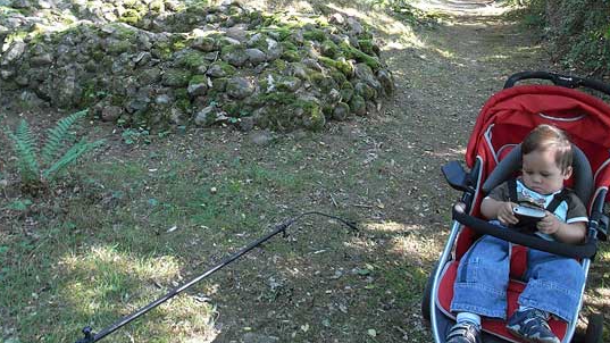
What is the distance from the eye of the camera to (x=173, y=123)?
6.78 metres

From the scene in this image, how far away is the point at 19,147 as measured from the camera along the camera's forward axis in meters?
4.96

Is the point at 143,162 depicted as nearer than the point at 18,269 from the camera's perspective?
No

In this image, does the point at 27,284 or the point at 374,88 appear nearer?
the point at 27,284

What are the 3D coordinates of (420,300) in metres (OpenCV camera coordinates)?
(0.79, 0.89, 4.21)

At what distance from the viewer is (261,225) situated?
4983mm

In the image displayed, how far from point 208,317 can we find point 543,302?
2.05 m

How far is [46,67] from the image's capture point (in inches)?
290

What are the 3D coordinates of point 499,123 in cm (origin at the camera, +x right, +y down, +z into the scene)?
(120, -30, 383)

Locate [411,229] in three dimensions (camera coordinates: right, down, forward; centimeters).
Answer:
(90, 50, 518)

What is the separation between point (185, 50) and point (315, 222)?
11.1ft

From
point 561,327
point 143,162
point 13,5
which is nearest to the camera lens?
point 561,327

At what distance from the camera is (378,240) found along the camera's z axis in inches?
195

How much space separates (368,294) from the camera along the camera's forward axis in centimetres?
423

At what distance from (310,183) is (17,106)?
3.84 meters

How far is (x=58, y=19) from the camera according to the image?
8.69 metres

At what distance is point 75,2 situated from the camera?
9316mm

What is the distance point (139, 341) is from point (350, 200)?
2.52m

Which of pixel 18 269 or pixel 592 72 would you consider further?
pixel 592 72

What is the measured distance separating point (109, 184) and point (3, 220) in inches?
38.9

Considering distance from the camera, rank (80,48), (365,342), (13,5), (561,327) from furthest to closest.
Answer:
1. (13,5)
2. (80,48)
3. (365,342)
4. (561,327)

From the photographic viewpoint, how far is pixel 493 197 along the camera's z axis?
343cm

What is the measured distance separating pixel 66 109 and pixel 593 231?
5938 mm
